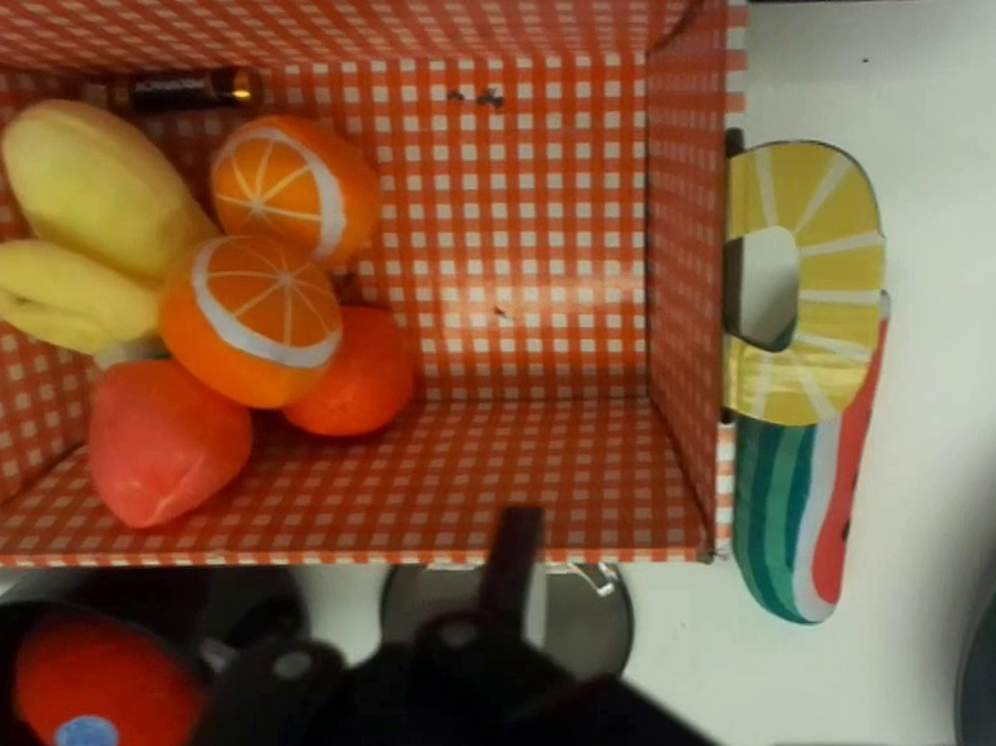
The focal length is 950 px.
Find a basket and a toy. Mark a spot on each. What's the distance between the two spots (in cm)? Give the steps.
Basket: pixel (524, 73), depth ≈ 34.3 cm
Toy: pixel (249, 305), depth ≈ 29.1 cm
Difference in the image plane ≈ 12.0 cm
Depth difference = 34.3 - 29.1 = 5.2 cm
Straight-line distance = √(difference in the image plane² + depth difference²) = √(12.0² + 5.2²) = 13.1 cm
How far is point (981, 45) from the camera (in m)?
0.34
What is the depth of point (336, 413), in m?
0.34
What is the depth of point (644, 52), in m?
0.33
